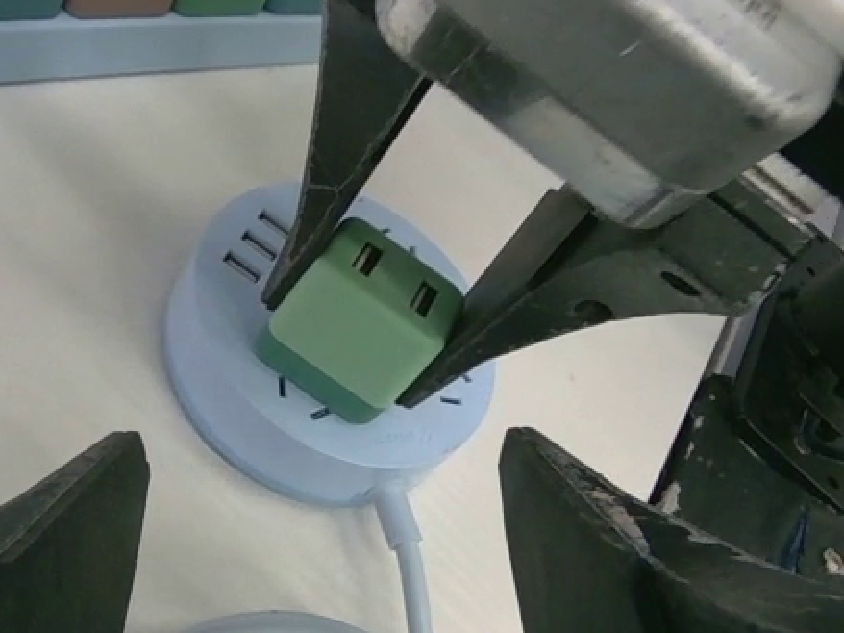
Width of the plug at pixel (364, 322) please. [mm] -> about 39 millimetres
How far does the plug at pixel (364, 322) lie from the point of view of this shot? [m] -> about 0.211 metres
